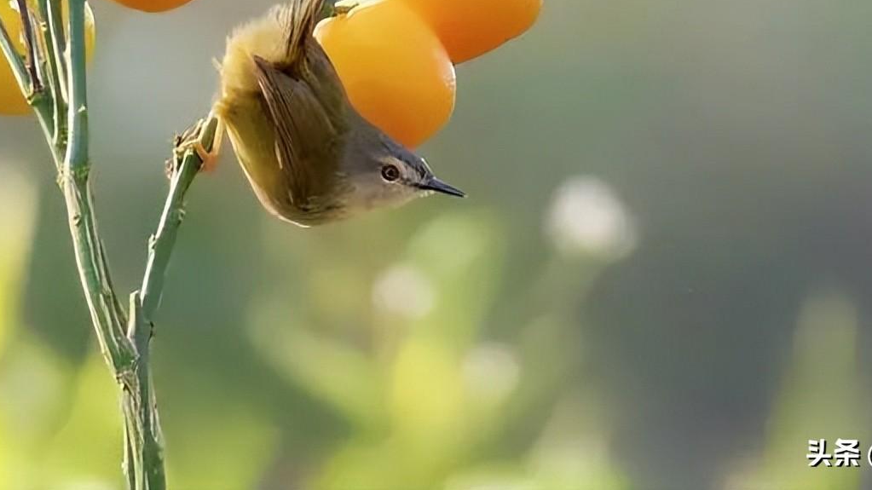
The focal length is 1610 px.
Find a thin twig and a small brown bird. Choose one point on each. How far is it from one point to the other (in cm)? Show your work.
Thin twig: pixel (175, 216), depth ≈ 35.8 cm
Small brown bird: pixel (311, 106), depth ≈ 36.8 cm
Gap in the image plane ≈ 3.8 cm
Depth gap = 36.8 - 35.8 = 1.0 cm
Total distance = sqrt(gap in the image plane^2 + depth gap^2) = sqrt(3.8^2 + 1.0^2) = 3.9 cm
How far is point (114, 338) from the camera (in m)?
0.354
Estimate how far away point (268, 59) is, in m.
0.367
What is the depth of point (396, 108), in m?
0.381
